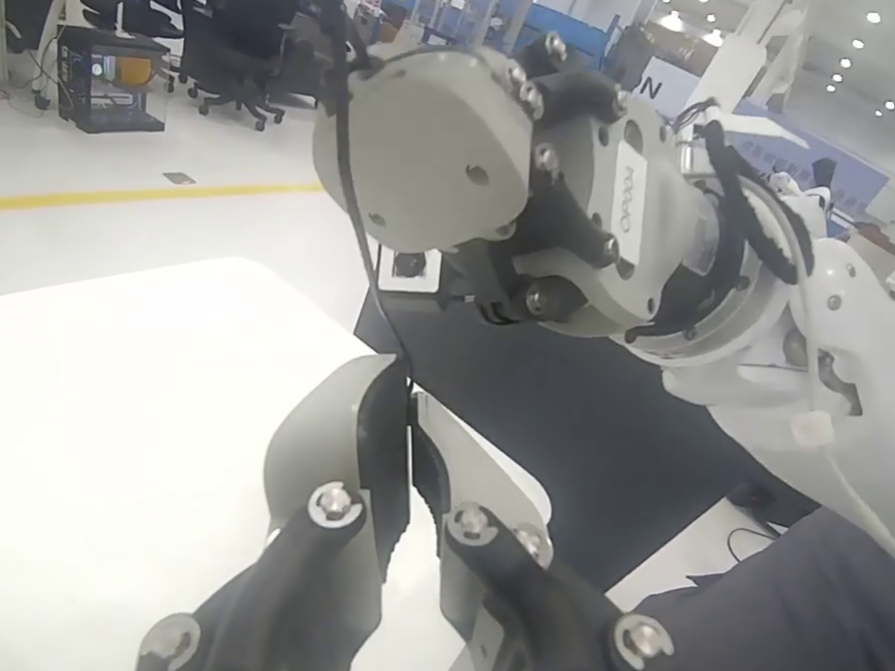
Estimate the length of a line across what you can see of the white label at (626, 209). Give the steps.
Real span ≈ 3.7 cm
Endpoints: (623, 259), (631, 145)
Span in the image = sqrt((631 - 623)^2 + (259 - 145)^2) = 114 px
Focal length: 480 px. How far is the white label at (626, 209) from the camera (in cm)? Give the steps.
Depth = focal length * real span / span in the image = 480 * 3.7 / 114 = 15.6 cm
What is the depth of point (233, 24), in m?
3.158
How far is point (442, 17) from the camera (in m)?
5.208
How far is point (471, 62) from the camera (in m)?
0.093
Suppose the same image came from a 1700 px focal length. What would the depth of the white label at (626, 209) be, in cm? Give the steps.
Depth = focal length * real span / span in the image = 1700 * 3.7 / 114 = 55.2 cm
